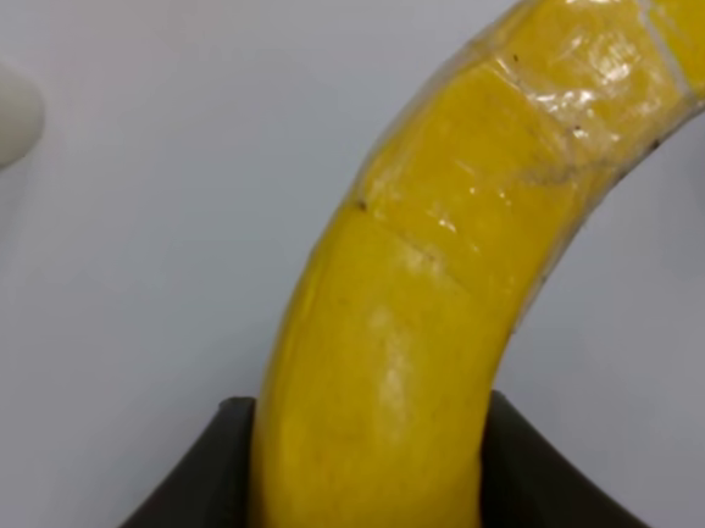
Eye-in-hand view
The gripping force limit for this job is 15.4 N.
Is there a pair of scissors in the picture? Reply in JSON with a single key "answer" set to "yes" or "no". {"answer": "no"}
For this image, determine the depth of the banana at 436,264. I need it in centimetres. 8.8 cm
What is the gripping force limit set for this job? 15.4 N
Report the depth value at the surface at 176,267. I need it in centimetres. 33.5 cm
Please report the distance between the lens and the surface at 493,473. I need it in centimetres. 9.8 cm
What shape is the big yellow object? A curved, thick tube
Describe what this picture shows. A shiny, curved yellow object that looks like a banana is seen close up between dark gripper fingers, above a plain pale grey surface with part of a whitish object at the left edge.
